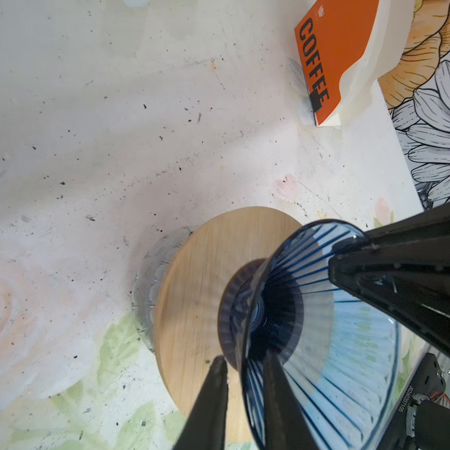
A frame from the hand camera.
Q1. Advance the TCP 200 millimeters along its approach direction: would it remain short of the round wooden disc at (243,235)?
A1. No

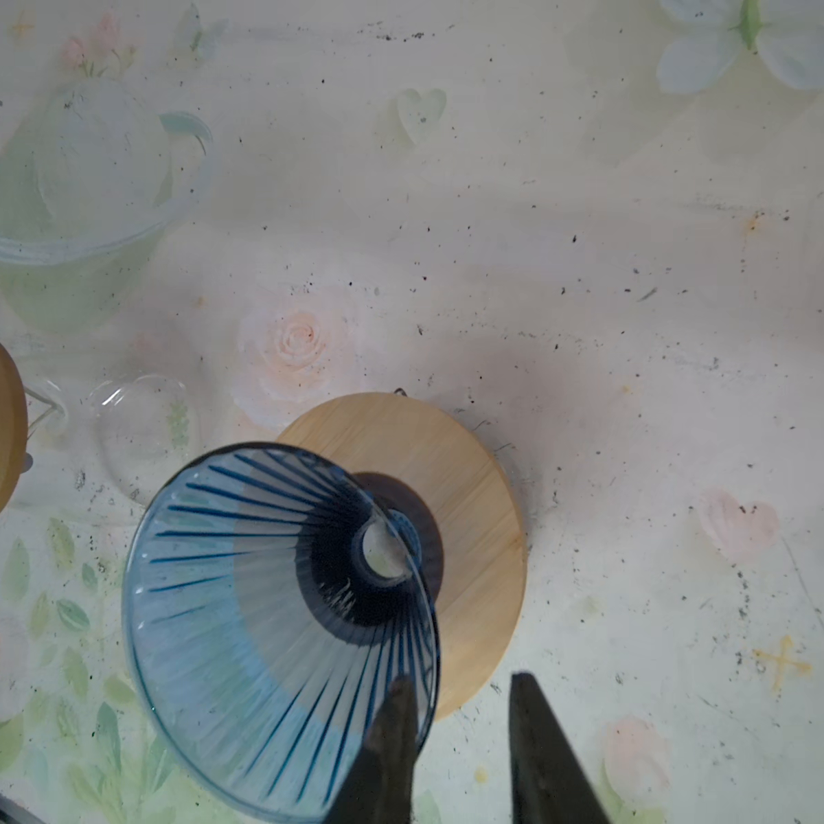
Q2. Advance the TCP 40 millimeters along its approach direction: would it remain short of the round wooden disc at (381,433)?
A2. Yes

